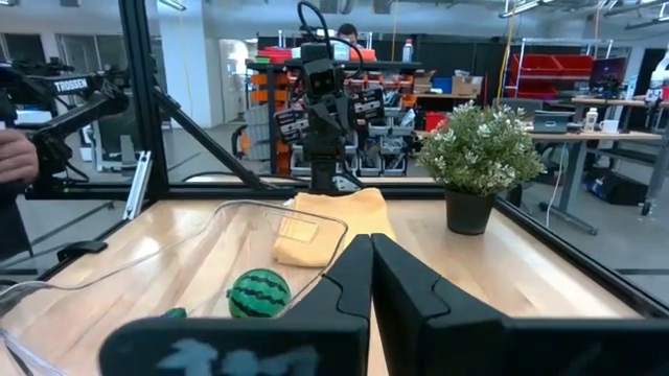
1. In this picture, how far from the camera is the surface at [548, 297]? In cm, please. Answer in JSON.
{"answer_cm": 40.9}
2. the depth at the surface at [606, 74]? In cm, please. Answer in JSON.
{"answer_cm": 339.5}
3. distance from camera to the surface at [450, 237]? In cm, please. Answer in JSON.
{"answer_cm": 56.9}
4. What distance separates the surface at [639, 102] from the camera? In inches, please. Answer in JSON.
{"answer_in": 109.9}
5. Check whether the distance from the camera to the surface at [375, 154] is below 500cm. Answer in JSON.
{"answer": true}
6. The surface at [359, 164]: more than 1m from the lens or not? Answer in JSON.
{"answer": true}
